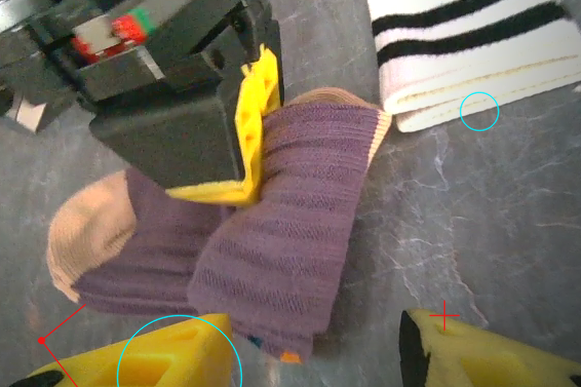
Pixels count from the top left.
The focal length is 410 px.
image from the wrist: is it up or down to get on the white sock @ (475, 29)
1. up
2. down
1

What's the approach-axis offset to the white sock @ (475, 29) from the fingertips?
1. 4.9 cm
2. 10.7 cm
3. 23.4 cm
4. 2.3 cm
2

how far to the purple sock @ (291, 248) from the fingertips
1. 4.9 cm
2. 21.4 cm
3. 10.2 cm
1

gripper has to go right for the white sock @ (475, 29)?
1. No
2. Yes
2

